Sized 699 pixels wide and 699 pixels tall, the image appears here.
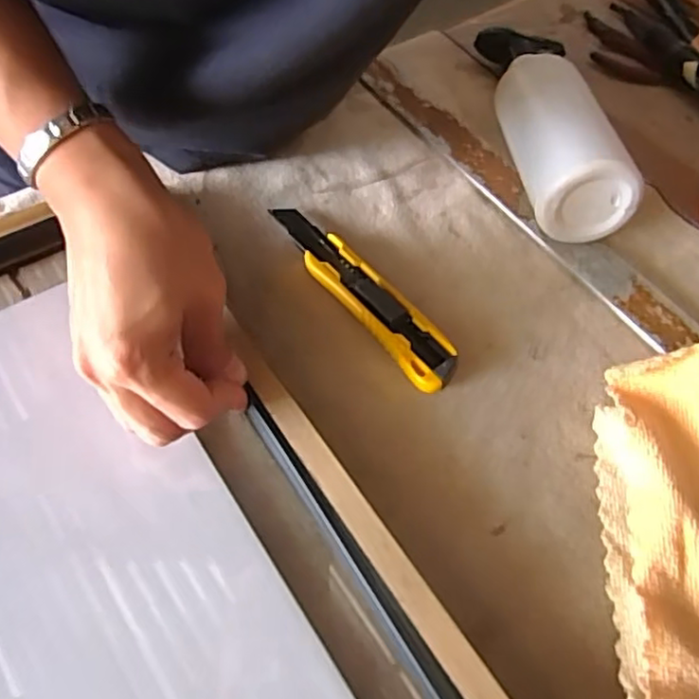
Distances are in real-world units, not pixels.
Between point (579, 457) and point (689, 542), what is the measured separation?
2.60 inches

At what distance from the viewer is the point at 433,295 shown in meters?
0.425

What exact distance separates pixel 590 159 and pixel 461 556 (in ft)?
0.804

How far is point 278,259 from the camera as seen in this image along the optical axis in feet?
1.432

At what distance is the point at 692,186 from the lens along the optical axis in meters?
0.528

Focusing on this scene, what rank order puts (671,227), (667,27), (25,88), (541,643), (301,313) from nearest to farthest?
(25,88) < (541,643) < (301,313) < (671,227) < (667,27)

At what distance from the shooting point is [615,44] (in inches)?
22.87

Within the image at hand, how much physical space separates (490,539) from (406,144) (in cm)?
30.4

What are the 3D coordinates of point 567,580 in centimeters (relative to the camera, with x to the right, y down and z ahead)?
(10.8, 11.1, 33.1)

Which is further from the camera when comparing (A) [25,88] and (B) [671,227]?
(B) [671,227]

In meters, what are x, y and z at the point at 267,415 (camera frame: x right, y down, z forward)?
(-0.042, 0.032, 0.345)

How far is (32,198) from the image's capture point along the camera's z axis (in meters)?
0.451

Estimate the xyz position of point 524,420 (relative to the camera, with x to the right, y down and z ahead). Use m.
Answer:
(0.101, 0.038, 0.377)

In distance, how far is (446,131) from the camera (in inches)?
19.77

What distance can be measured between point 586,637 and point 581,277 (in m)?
0.223

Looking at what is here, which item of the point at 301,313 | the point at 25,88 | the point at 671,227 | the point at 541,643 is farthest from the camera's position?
the point at 671,227

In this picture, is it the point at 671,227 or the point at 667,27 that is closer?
the point at 671,227

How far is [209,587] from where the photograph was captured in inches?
95.40

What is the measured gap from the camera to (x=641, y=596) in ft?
1.027

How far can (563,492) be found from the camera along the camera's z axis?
354 mm

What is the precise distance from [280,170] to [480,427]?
23.8cm
